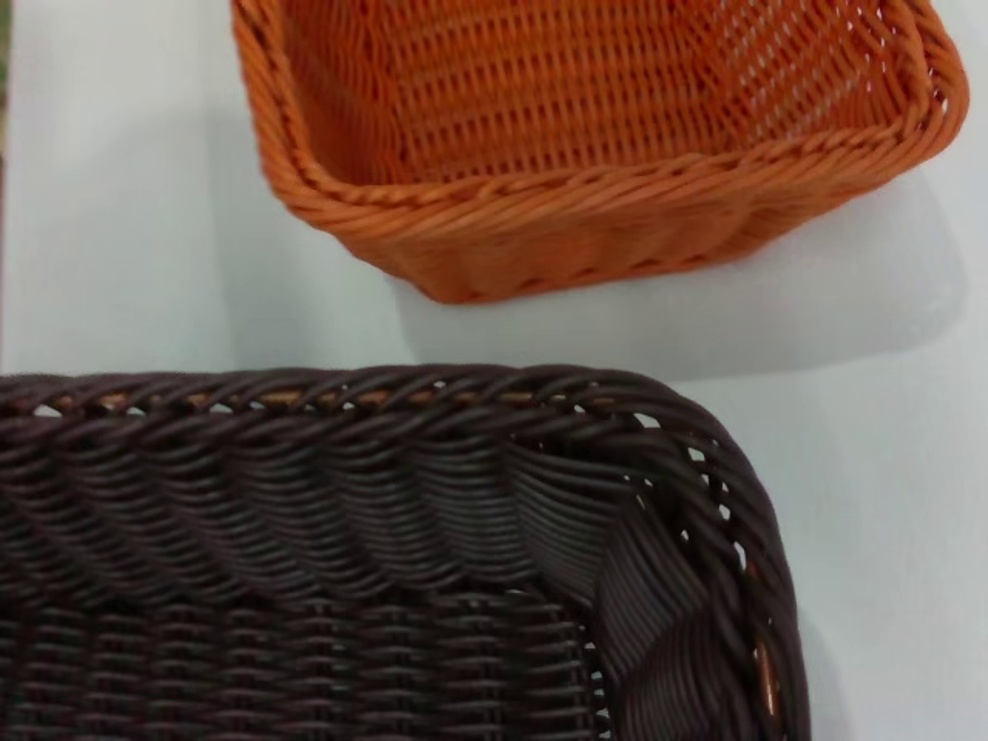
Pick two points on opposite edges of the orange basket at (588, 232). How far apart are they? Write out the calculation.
Real size ≈ 18.3 cm
Edge pixels: (261, 152), (939, 152)
Size in the image = 939 - 261 = 678 px
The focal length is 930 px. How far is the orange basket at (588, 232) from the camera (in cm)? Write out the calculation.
Depth = focal length * real size / size in the image = 930 * 18.3 / 678 = 25.1 cm
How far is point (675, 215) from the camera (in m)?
0.265
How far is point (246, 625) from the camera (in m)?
0.285
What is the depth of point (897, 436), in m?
0.312
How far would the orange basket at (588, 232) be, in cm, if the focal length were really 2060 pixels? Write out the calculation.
Depth = focal length * real size / size in the image = 2060 * 18.3 / 678 = 55.6 cm
